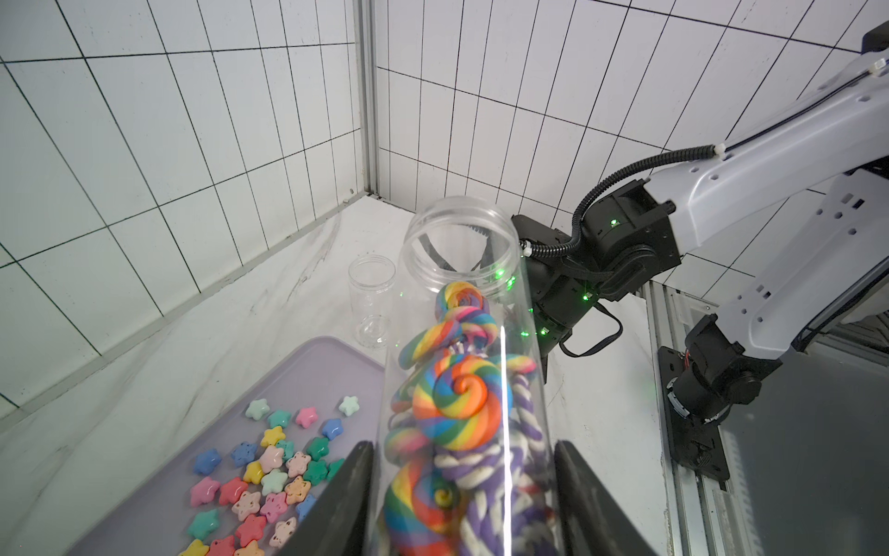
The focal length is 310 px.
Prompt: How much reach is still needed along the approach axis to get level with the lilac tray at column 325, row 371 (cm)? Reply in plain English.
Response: Looking down the gripper's axis, the fingertips are behind the lilac tray at column 325, row 371 by 26.3 centimeters.

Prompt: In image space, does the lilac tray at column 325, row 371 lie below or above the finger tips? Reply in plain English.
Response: In the picture, the lilac tray at column 325, row 371 is above the finger tips.

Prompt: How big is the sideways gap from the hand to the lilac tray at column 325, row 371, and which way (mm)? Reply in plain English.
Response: For the fingers to line up with the lilac tray at column 325, row 371, the hand should shift 182 millimeters left.

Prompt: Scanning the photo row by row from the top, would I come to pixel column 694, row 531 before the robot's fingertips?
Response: No.

